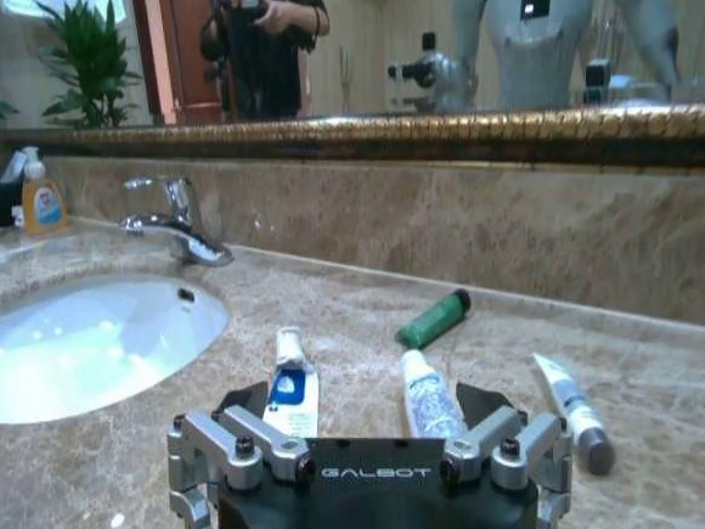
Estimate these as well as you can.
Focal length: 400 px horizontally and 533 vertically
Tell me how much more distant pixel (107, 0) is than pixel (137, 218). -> About 79.2cm
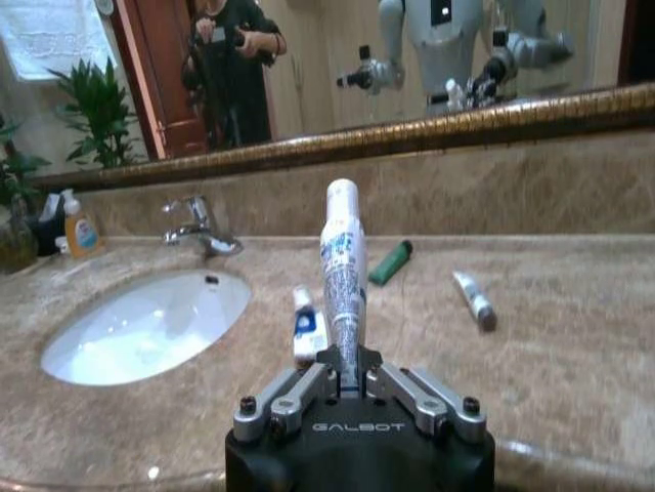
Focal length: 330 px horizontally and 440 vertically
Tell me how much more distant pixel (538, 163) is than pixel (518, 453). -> About 24.8cm
